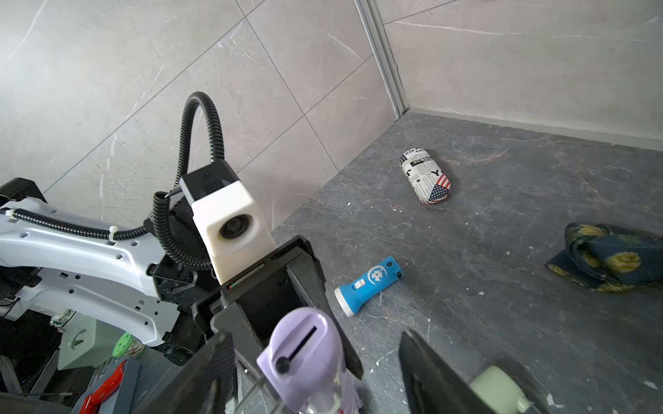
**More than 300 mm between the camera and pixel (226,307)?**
no

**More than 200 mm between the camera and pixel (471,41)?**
yes

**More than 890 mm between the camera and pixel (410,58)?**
no

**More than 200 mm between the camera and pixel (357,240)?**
yes

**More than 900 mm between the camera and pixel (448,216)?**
no

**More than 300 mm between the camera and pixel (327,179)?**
yes

